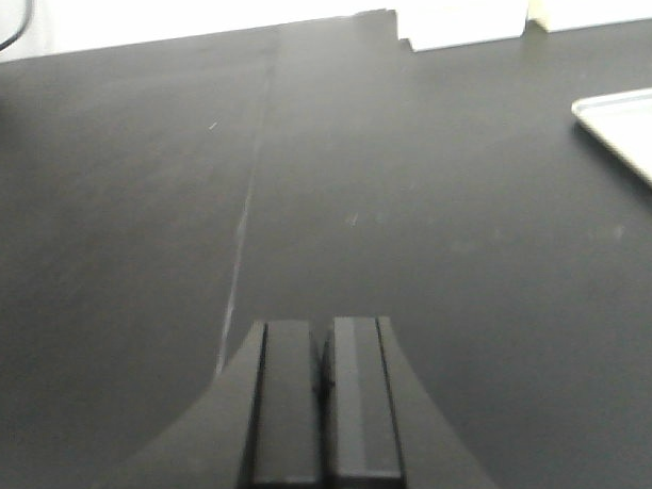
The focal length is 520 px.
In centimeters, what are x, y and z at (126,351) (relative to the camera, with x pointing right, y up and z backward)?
(-11.4, -6.1, -30.4)

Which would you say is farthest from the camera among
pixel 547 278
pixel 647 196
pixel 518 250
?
pixel 647 196

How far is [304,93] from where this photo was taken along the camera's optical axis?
0.577m

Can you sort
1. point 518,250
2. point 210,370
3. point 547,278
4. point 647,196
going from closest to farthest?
point 210,370, point 547,278, point 518,250, point 647,196

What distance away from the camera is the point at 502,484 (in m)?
0.219

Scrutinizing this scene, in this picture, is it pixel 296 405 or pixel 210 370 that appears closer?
pixel 296 405

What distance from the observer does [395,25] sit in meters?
0.726

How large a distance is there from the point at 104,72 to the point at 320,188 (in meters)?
0.468

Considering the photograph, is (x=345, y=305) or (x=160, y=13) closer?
(x=345, y=305)

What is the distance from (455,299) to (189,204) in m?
0.229

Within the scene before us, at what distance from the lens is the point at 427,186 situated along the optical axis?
398mm

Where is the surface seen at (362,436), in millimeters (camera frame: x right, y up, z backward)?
(5, -29, -80)

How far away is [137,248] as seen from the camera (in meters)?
0.382

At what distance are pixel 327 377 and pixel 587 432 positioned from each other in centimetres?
18.6

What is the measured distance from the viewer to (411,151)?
444mm

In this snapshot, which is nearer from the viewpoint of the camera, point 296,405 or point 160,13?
point 296,405

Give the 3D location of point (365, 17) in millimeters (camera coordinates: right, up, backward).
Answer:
(60, 338, -775)

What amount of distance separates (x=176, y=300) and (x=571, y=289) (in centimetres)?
23.4

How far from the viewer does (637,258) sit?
1.022 feet

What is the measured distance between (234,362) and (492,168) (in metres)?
0.349

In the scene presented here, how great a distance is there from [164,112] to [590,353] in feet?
1.606

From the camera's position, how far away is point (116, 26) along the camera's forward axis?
804mm

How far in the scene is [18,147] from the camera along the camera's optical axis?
0.556m
